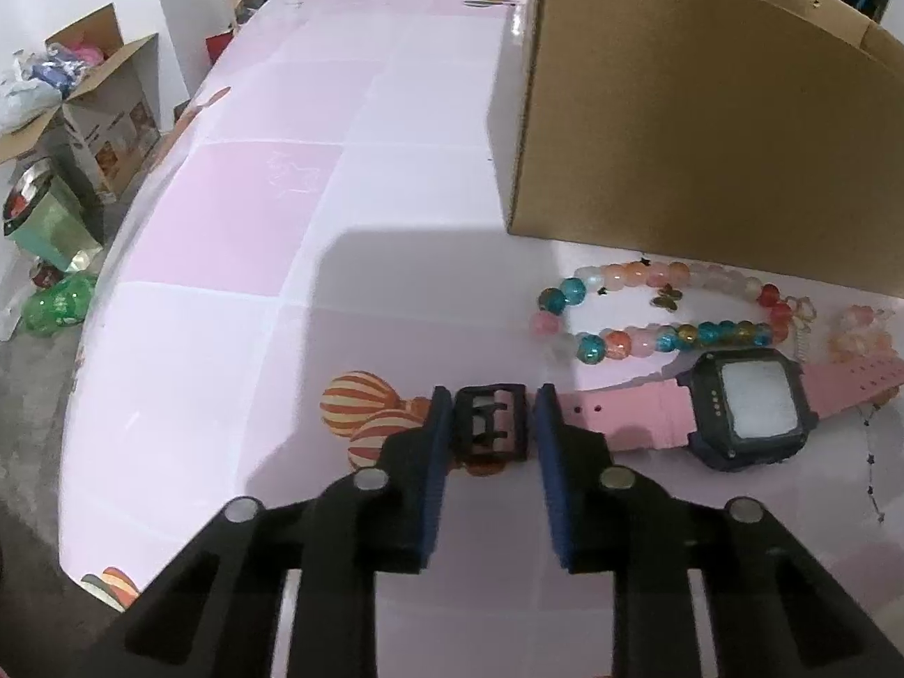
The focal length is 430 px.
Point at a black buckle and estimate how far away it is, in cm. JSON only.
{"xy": [491, 422], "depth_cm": 11.7}
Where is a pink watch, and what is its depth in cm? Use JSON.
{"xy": [746, 409], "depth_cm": 11.7}
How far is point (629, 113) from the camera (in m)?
0.12
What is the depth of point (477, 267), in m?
0.16
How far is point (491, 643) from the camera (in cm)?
9.3
